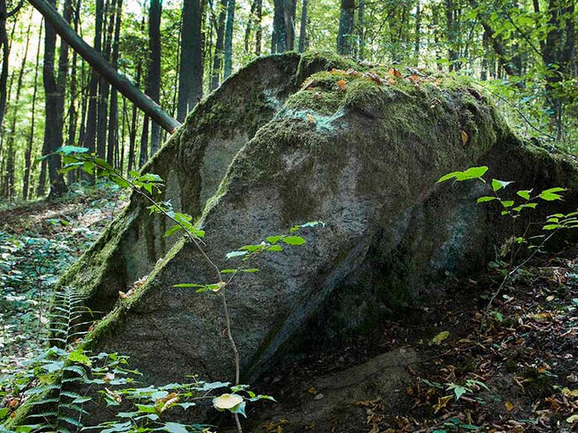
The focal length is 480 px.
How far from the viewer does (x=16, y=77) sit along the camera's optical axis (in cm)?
2425

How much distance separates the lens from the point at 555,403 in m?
3.08

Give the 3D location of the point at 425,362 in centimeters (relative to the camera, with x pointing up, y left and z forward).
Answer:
(-114, -106, 376)

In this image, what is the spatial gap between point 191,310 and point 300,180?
47.8 inches

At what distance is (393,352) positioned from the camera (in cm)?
392

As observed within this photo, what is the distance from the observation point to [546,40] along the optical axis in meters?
11.1

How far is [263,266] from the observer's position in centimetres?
336

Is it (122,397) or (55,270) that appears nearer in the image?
(122,397)

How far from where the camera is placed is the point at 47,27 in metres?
14.5

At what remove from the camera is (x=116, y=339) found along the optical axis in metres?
3.33

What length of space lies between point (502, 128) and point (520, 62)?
1315 cm

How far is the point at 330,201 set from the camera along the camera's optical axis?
350 cm

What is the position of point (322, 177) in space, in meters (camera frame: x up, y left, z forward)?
(0.29, -0.24, 3.53)

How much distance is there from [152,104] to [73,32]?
176 centimetres

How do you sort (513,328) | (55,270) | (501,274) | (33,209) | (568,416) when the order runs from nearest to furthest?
(568,416)
(513,328)
(501,274)
(55,270)
(33,209)

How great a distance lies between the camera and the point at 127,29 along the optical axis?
1992cm

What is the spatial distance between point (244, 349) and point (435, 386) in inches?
54.7

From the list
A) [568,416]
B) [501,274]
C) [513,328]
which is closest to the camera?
[568,416]

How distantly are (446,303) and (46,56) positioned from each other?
14.7 metres

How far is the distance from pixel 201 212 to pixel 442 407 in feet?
8.87

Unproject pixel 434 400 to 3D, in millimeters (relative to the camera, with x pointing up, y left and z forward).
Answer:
(-1288, -1014, 3384)

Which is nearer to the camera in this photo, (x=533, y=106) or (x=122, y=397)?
(x=122, y=397)

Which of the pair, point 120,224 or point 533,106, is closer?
point 120,224
